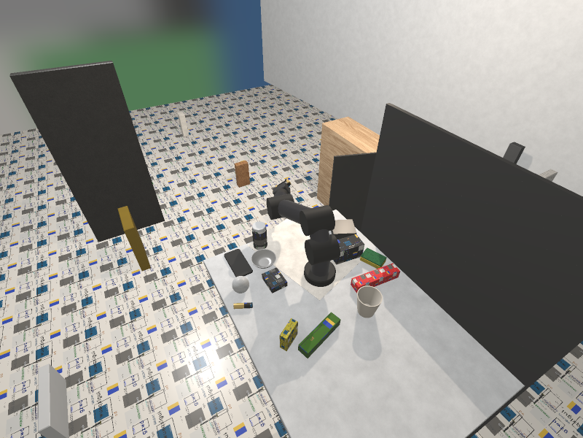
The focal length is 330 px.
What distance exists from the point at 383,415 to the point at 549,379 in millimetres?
1665

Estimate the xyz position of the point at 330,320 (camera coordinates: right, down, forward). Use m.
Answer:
(0.138, 0.359, 1.150)

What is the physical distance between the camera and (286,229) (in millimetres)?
1559

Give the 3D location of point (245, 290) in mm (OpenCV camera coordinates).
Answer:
(-176, 277, 1259)

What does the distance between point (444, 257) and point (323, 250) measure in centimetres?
60.0

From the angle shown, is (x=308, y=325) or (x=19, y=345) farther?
(x=19, y=345)

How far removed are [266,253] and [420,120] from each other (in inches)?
32.96

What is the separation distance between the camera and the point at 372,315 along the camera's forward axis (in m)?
1.197

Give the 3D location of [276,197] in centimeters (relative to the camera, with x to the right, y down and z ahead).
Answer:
(-6.5, -9.4, 142.7)

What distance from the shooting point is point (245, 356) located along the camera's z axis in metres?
2.046

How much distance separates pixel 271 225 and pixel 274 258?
5.205ft

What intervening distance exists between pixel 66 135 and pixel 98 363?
151.1 centimetres

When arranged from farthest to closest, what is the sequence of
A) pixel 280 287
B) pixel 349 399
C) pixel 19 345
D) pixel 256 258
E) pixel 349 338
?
pixel 19 345, pixel 256 258, pixel 280 287, pixel 349 338, pixel 349 399

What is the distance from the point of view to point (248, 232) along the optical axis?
2902mm

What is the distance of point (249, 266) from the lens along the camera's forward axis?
1.372m

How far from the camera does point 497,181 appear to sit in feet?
3.653

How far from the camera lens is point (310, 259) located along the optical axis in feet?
4.054

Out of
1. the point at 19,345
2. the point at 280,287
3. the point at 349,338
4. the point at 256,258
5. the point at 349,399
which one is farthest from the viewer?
the point at 19,345

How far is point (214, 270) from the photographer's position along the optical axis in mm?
1366

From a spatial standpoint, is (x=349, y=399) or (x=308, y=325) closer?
(x=349, y=399)

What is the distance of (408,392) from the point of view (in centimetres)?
100.6

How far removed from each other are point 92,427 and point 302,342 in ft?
4.797
